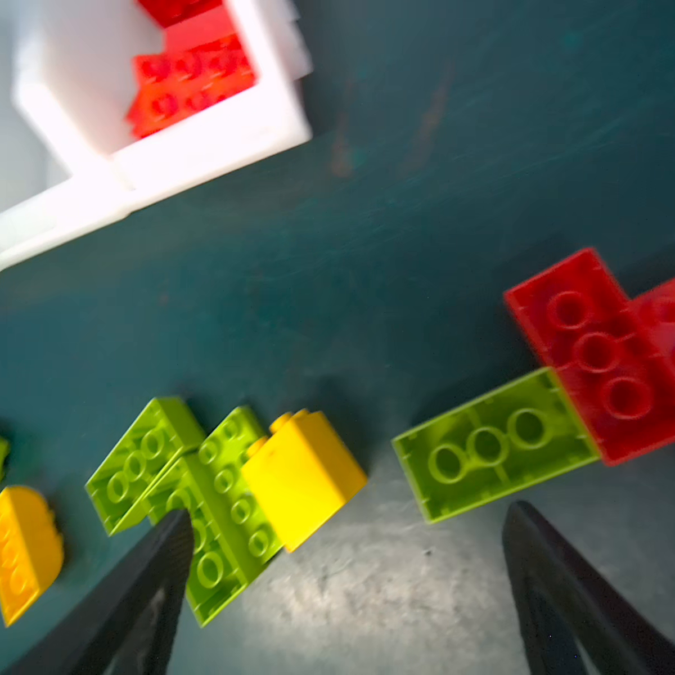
How far apart are the fingertips and the green brick near [491, 447]? [mm]
Approx. 80 mm.

